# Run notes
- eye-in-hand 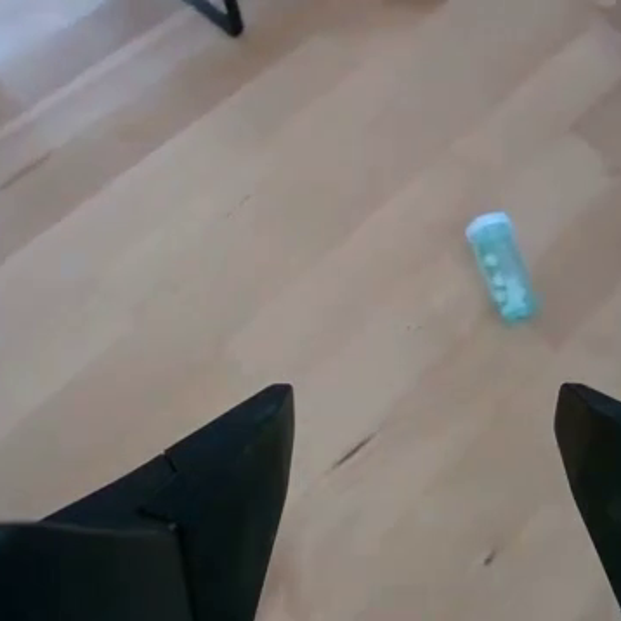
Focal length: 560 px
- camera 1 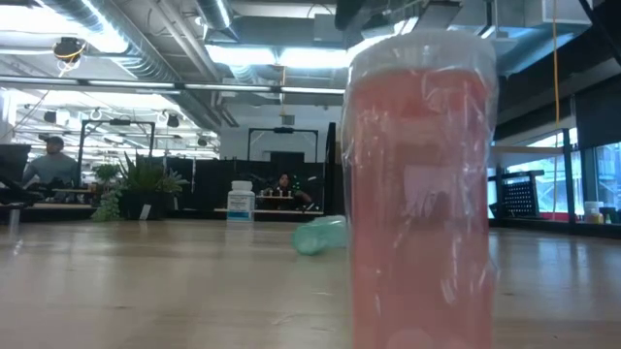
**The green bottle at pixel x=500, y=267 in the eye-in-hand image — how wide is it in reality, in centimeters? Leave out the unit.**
2.9

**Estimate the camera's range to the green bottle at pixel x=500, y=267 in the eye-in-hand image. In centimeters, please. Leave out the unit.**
34.1

